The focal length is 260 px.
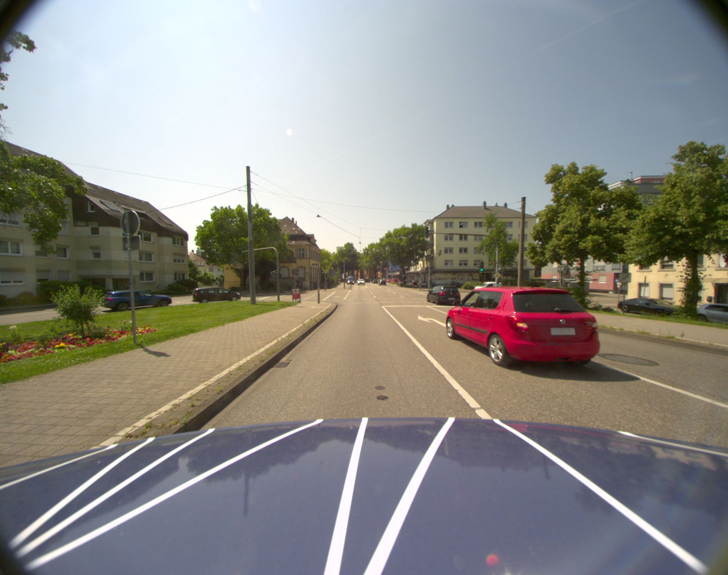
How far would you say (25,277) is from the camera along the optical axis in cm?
2421

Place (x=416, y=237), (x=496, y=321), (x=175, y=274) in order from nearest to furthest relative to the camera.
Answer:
1. (x=496, y=321)
2. (x=175, y=274)
3. (x=416, y=237)

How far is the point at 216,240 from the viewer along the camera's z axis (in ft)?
123

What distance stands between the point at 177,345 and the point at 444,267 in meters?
55.9

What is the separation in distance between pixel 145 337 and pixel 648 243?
22.3 metres

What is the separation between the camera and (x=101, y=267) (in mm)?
29480

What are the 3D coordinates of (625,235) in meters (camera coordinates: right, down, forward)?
(17.41, -3.69, 17.10)

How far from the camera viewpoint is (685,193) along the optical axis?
12.4 meters

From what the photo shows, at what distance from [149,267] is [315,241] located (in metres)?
30.7

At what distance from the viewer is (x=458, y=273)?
57.4m

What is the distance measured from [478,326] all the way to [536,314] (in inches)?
59.4

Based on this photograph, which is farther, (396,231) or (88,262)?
(396,231)

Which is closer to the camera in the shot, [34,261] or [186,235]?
[34,261]

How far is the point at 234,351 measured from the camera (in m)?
6.25

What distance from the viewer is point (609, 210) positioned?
18.0 m

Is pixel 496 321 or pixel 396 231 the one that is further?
pixel 396 231

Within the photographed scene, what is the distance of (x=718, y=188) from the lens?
1297cm

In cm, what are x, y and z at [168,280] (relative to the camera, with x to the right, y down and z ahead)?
(-2874, -140, 3724)

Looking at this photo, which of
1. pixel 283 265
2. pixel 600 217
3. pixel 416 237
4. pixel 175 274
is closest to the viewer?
pixel 600 217

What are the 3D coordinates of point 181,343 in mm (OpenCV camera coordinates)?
(-4975, 1442, 6903)

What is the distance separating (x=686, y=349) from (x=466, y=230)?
179 ft

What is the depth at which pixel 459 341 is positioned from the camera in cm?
645

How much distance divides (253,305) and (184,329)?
11.7 meters
